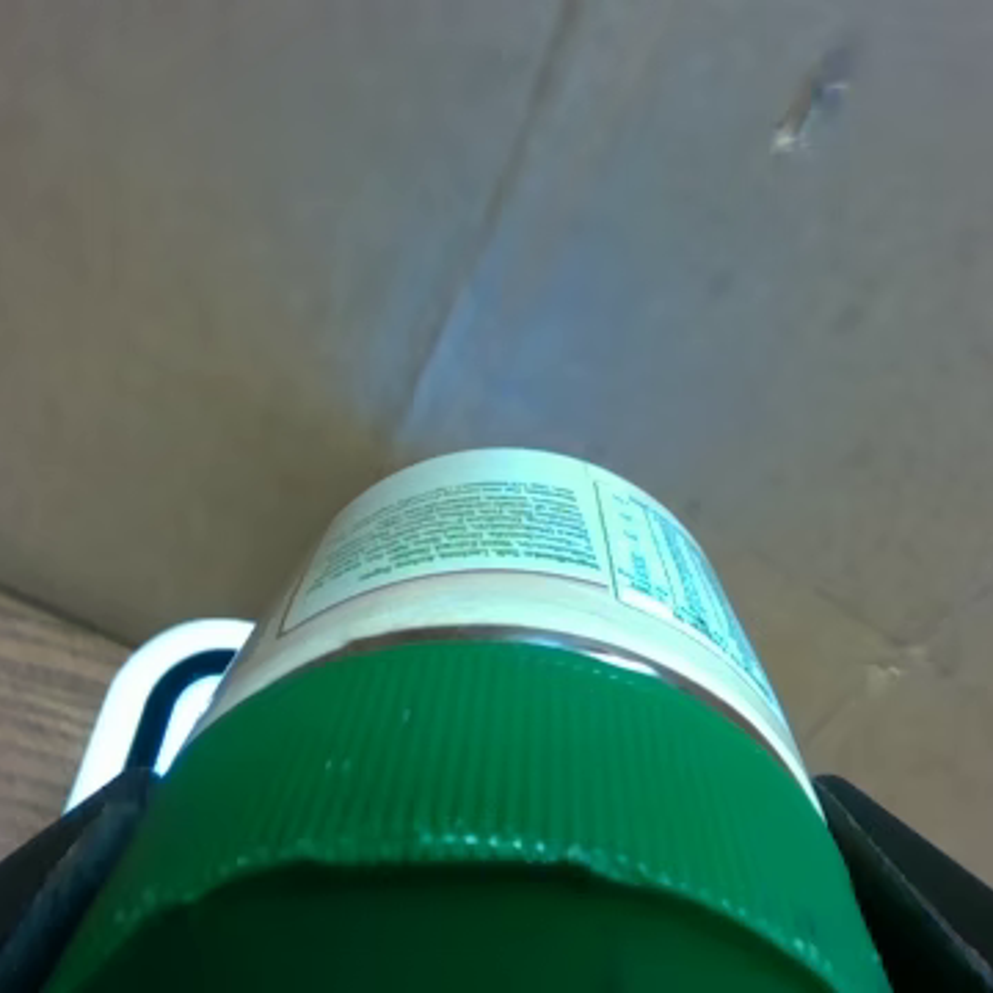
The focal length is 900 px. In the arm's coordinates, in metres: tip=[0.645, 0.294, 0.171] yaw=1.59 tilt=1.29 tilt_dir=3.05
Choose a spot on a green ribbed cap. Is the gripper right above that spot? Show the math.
Green ribbed cap: at (467, 815)
Where the gripper would land: (492, 821)
Error right in the picture ~ -0.013 m
Error up in the picture ~ -0.018 m
Picture right, in the arm's axes = (cos(yaw), sin(yaw)) = (cos(1.59), sin(1.59)) = (-0.019, 1.000)
Picture up, in the arm's axes = (-sin(yaw), cos(yaw)) = (-1.000, -0.019)
Move = error right * picture right + error up * picture up = -0.013 * (-0.019, 1.000) + (-0.018) * (-1.000, -0.019) = (0.018, -0.013) m
New position = tip + move = (0.645, 0.294) + (0.018, -0.013) = (0.663, 0.281) m
Length of the move = sqrt(0.018**2 + (-0.013)**2) = 0.022 m
Lined up (within 0.02 m)? 0.022 >= 0.02, so no
